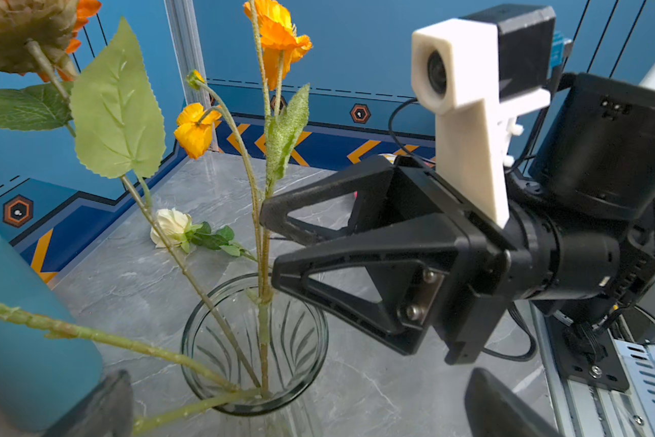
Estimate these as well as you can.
The estimated distance from the blue cylindrical vase at (35, 374) to the big leaf at (117, 113) is 29.0 centimeters.
To grasp the big leaf at (117, 113), the gripper must open about 5.8 centimeters.
The range from the camera to the blue cylindrical vase is 34.4 centimeters.
Looking through the camera, the big leaf at (117, 113) is about 22.4 centimeters away.
